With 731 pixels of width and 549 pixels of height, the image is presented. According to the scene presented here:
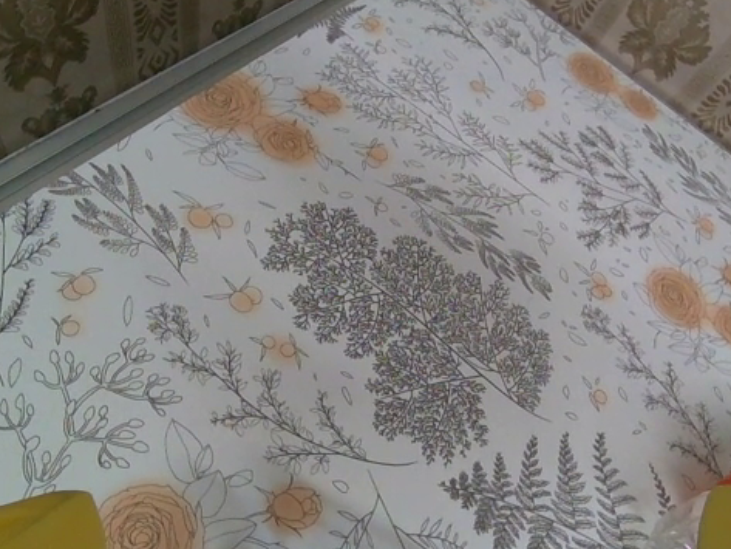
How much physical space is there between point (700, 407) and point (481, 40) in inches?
10.75

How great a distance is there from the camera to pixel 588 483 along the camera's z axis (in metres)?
0.273

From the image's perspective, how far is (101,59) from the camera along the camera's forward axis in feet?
1.142

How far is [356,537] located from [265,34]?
12.18 inches

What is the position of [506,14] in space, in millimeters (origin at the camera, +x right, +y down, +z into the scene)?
(102, -188, 438)

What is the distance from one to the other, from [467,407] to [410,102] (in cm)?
19.0

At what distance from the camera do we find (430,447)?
0.263 meters

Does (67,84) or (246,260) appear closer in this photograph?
(246,260)

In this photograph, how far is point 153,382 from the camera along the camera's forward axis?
0.247 meters

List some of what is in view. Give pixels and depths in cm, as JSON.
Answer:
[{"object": "table", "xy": [414, 535], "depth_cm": 24.2}]

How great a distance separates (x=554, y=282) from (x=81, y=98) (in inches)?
11.36

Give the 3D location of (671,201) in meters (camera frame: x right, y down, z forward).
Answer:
(0.200, -0.047, 0.386)

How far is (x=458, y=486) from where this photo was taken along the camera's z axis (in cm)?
25.7

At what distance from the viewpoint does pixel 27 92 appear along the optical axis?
32.1 cm

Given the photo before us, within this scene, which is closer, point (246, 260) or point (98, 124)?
point (246, 260)

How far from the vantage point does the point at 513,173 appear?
360mm

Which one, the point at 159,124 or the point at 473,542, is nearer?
the point at 473,542

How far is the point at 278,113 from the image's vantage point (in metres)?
0.336
